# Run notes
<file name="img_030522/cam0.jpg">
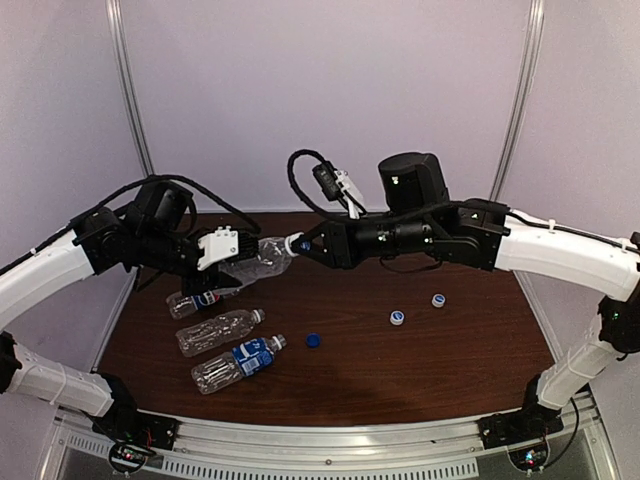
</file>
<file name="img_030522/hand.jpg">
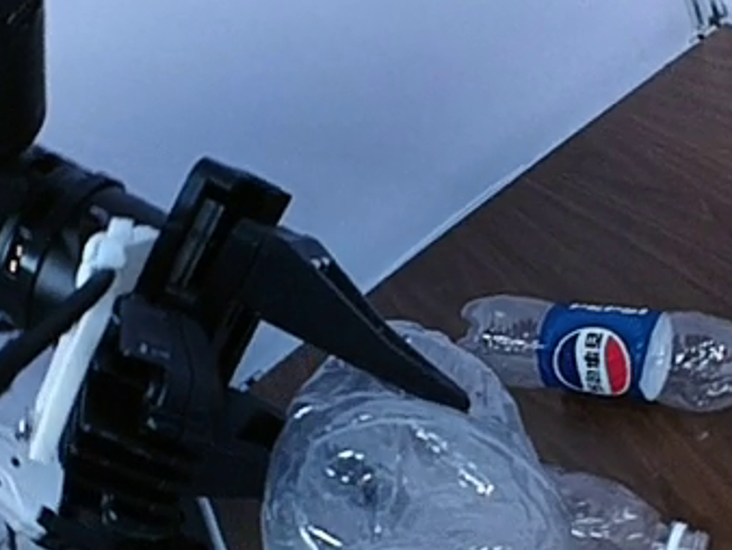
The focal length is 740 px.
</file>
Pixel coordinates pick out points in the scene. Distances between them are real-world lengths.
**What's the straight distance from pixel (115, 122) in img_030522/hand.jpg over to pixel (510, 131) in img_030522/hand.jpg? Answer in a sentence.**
The segment joining pixel (115, 122) in img_030522/hand.jpg and pixel (510, 131) in img_030522/hand.jpg has a length of 38.3 centimeters.

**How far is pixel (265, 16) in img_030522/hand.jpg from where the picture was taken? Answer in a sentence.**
The camera is separated from pixel (265, 16) in img_030522/hand.jpg by 58.7 centimeters.

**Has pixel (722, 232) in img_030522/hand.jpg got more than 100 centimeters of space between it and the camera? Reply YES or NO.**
NO.

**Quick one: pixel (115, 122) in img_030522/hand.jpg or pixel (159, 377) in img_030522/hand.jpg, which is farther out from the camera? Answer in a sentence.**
Between pixel (159, 377) in img_030522/hand.jpg and pixel (115, 122) in img_030522/hand.jpg, the one lying at greater depth is pixel (115, 122) in img_030522/hand.jpg.

